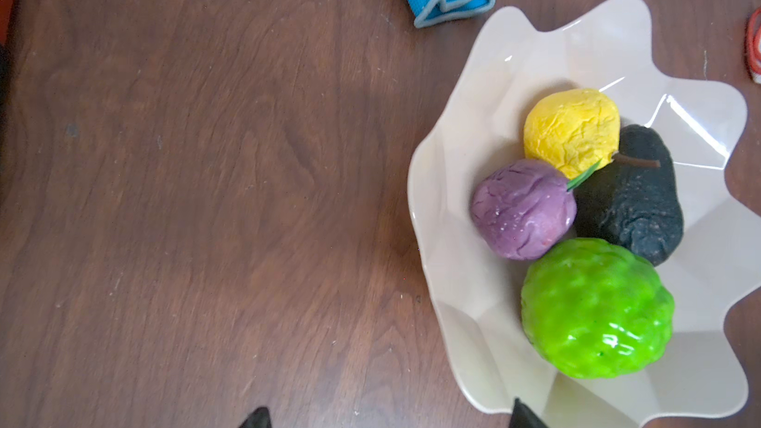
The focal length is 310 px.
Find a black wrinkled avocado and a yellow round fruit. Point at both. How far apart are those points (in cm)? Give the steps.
Black wrinkled avocado: pixel (638, 203), depth ≈ 19.7 cm
Yellow round fruit: pixel (571, 129), depth ≈ 18.9 cm
Difference across the image ≈ 6.2 cm
Depth difference = 19.7 - 18.9 = 0.8 cm
Straight-line distance = √(difference across the image² + depth difference²) = √(6.2² + 0.8²) = 6.3 cm
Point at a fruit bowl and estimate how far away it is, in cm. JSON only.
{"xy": [581, 49], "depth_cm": 20.6}
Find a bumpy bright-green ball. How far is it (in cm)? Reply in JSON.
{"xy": [597, 309], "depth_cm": 16.3}
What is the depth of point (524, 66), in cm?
19.7
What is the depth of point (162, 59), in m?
0.188
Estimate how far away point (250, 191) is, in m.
0.194
